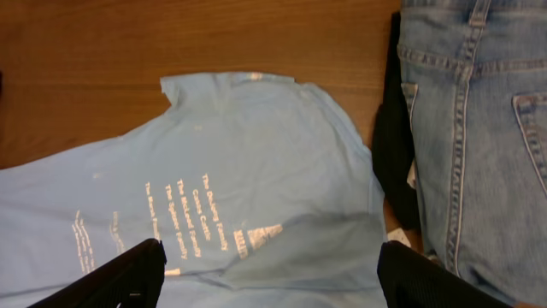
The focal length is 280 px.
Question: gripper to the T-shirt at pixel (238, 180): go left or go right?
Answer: left

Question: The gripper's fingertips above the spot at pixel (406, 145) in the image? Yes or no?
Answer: no

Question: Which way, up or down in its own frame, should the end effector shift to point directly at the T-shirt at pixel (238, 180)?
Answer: down

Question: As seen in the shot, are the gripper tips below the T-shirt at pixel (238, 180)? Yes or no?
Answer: yes

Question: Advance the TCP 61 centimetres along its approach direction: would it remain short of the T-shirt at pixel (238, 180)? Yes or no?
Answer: no

